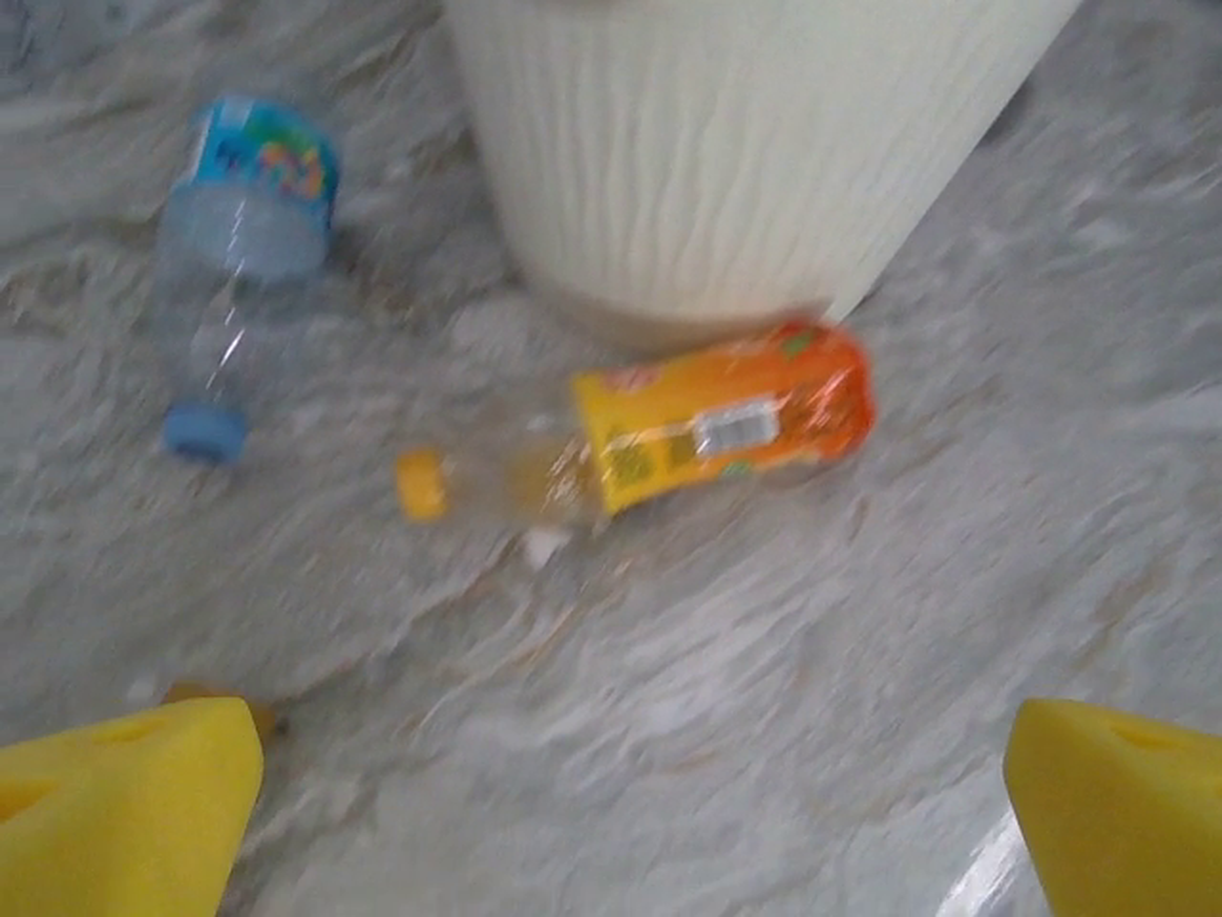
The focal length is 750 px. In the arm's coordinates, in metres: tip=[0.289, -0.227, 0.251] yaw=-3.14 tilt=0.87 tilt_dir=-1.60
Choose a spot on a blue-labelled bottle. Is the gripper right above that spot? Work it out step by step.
Blue-labelled bottle: pixel (243, 237)
Where the gripper would land: (612, 782)
Error right in the picture ≈ -0.180 m
Error up in the picture ≈ 0.239 m
Picture right, in the arm's axes = (cos(yaw), sin(yaw)) = (cos(-3.14), sin(-3.14)) = (-1.000, -0.002)
Picture up, in the arm's axes = (-sin(yaw), cos(yaw)) = (0.002, -1.000)
Move = error right × picture right + error up × picture up = -0.180 × (-1.000, -0.002) + 0.239 × (0.002, -1.000) = (0.180, -0.239) m
New position = tip + move = (0.289, -0.227) + (0.180, -0.239) = (0.469, -0.466) m
Distance to move = √(0.180² + (-0.239)²) = 0.299 m
Lined up (within 0.02 m)? 0.299 ≥ 0.02, so no
